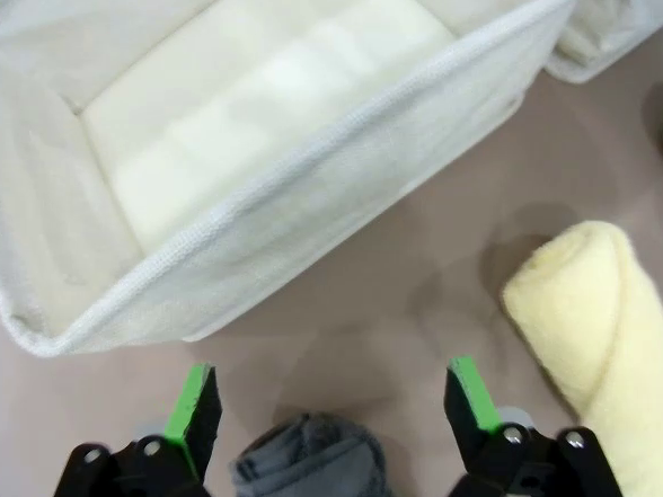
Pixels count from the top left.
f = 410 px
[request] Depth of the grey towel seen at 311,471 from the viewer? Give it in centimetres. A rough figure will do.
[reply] Maybe 17 cm.
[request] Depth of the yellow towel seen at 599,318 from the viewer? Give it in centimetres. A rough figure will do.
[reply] Maybe 16 cm.
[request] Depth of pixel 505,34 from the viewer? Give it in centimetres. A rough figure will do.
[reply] Maybe 11 cm.
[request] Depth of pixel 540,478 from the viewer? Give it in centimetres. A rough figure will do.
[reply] Maybe 9 cm.
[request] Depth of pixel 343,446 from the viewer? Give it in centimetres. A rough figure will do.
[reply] Maybe 18 cm.
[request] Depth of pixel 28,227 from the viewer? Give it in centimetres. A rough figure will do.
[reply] Maybe 16 cm.
